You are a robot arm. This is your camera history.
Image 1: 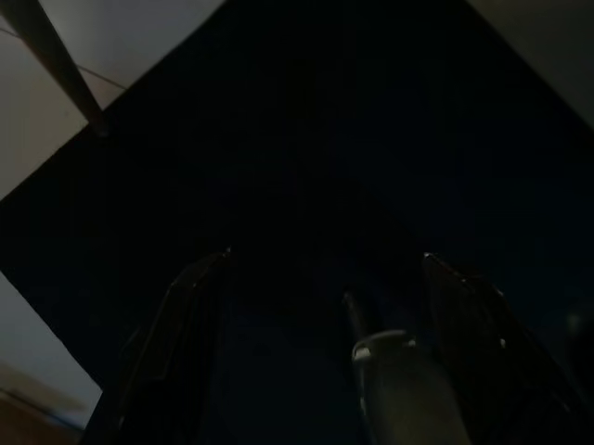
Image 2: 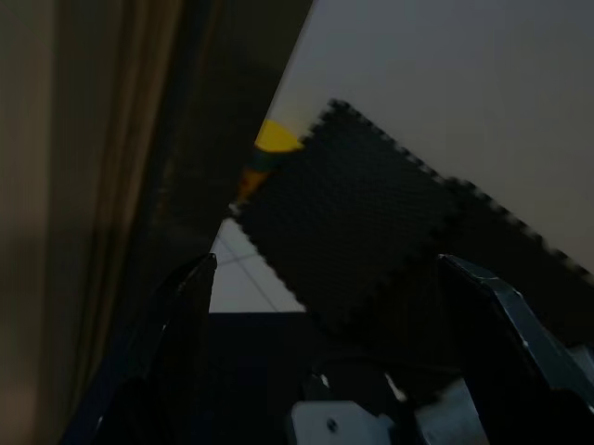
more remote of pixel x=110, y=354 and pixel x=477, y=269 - pixel x=477, y=269
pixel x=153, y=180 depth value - 0.098 m
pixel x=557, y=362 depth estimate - 0.068 m
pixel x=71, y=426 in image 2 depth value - 0.059 m
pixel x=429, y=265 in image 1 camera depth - 0.108 m
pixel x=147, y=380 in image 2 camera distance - 0.065 m
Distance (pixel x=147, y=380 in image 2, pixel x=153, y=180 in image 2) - 0.053 m
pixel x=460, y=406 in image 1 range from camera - 0.084 m
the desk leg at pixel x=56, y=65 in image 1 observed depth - 0.437 m
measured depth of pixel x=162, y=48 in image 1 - 0.648 m
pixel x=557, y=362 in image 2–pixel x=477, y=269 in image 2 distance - 0.032 m
